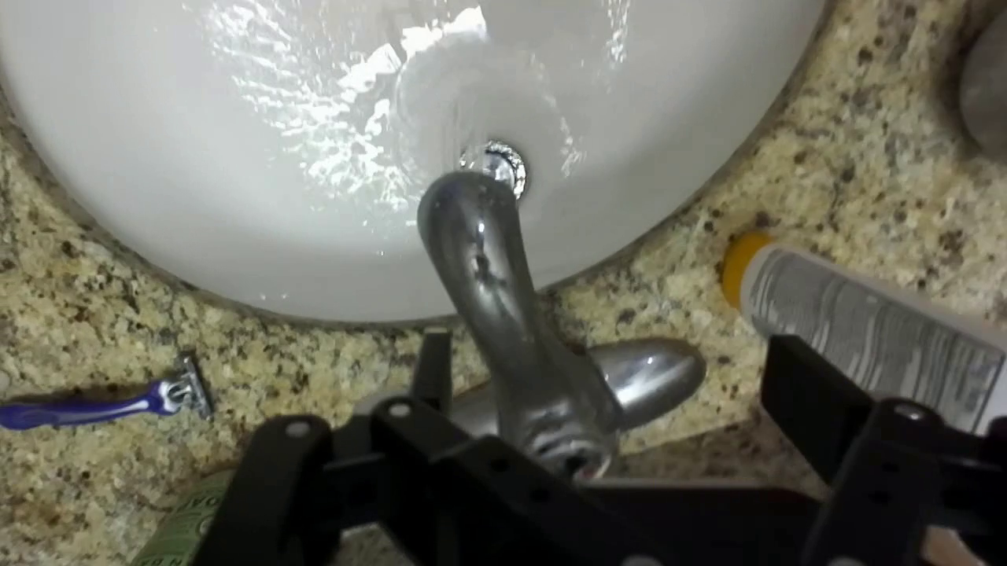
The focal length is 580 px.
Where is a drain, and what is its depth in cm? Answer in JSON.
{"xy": [494, 159], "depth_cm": 28.3}
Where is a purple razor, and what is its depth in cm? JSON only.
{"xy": [176, 391], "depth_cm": 30.3}
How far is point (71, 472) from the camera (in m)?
0.33
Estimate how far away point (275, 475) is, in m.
0.10
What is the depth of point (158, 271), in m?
0.31
